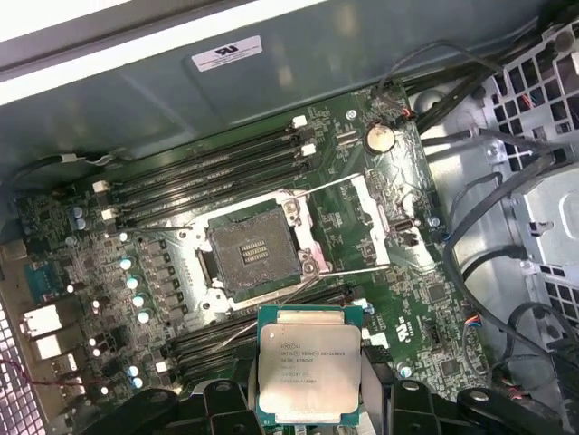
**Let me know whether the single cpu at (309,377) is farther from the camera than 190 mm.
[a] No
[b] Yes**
[a]

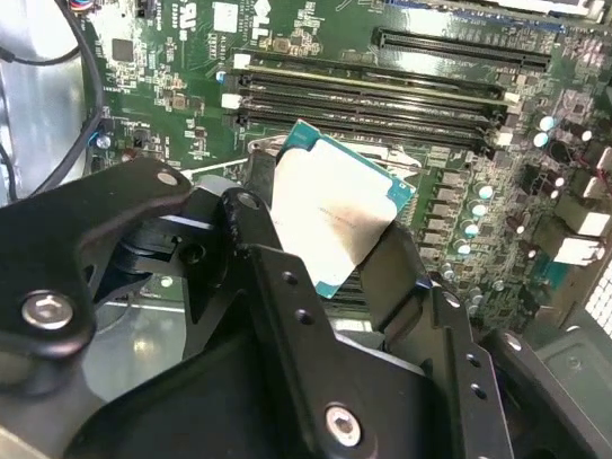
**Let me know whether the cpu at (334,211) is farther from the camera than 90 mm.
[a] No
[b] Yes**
[b]

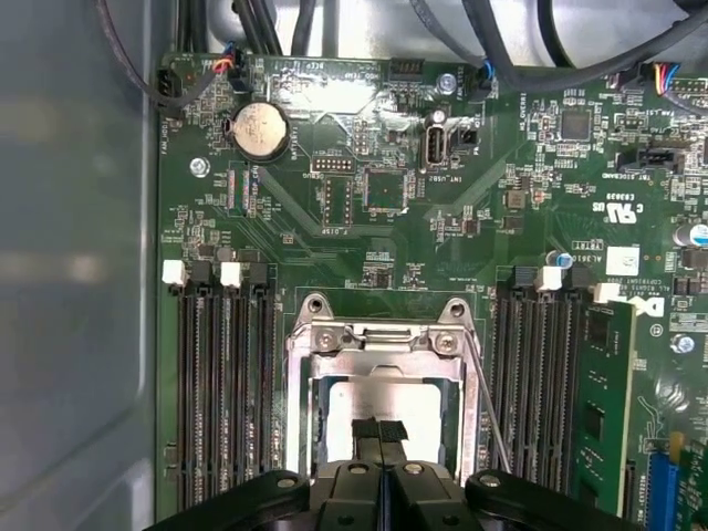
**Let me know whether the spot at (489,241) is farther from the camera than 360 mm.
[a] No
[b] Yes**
[a]

